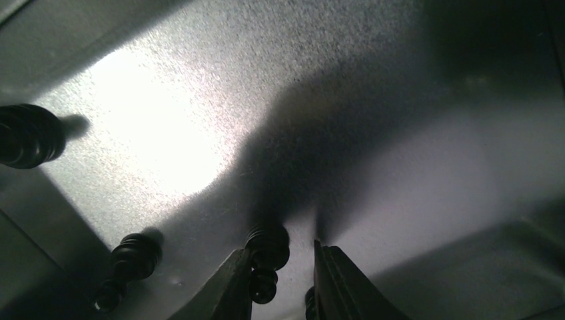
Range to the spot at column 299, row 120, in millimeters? 91 mm
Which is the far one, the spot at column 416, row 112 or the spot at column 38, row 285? the spot at column 38, row 285
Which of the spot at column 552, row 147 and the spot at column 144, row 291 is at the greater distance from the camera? the spot at column 144, row 291
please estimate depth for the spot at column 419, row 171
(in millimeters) 96 mm
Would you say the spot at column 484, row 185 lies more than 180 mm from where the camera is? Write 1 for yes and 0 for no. 0
